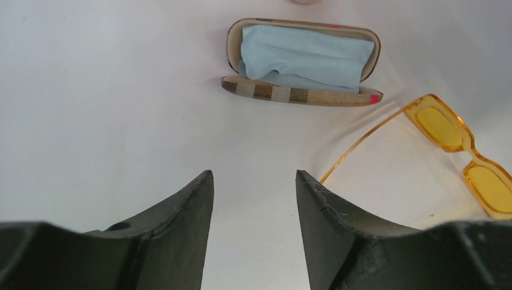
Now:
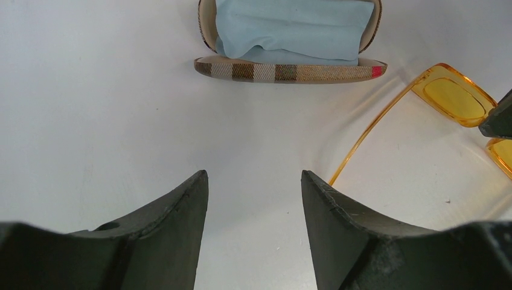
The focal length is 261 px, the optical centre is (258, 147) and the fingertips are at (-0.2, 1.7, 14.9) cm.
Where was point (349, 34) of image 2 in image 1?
[352, 66]
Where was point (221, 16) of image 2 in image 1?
[246, 44]
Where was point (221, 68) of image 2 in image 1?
[245, 88]
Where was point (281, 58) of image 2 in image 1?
[293, 82]
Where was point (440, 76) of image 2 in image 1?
[430, 105]
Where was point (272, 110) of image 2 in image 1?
[283, 125]
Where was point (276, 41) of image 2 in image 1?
[290, 68]
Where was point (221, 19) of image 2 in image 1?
[246, 46]
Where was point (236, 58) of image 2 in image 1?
[256, 79]
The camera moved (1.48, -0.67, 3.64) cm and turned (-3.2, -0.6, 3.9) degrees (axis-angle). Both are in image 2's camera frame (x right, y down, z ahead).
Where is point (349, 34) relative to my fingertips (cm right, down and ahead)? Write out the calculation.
Same point in image 1: (352, 66)
Lens distortion: small
Corrected for the turn = (352, 66) rotated by (3.2, 0.6, -3.9) degrees = (351, 43)
Shift in y = 43 - 34 = 9 px, too small to triangulate
Estimated depth ≈ 23.6 cm
Right of the camera ≈ 8.4 cm
Down from the camera ≈ -10.3 cm
Offset = (right, down, depth) - fingertips = (8.4, -10.3, 23.6) - (-0.2, 1.7, 14.9) = (8.6, -12.0, 8.7) cm
Would the fingertips close on that exact spot? no
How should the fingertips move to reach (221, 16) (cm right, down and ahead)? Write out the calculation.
Same point in image 1: (246, 44)
Lens distortion: small
Corrected for the turn = (246, 44) rotated by (3.2, 0.6, -3.9) degrees = (241, 28)
Shift in x = 241 - 221 = 20 px
Pixels from centre = 241 - 258 = -17 px
Depth = (focal length × move right - pixels from centre × move ahead) / shift = (261 × 1.48 - (-17) × 3.64) / 20 = (386.28 - (-61.88)) / 20 = 448.16 / 20 = 22.4 cm
Right of the camera = (x - centre x) × depth / focal length = (221 - 258) × 22.4 / 261 = -3.2 cm
Down from the camera = (y - centre y) × depth / focal length = (16 - 147) × 22.4 / 261 = -11.2 cm
Offset = (right, down, depth) - fingertips = (-3.2, -11.2, 22.4) - (-0.2, 1.7, 14.9) = (-3.0, -12.9, 7.5) cm
Would the fingertips close on that exact spot? no
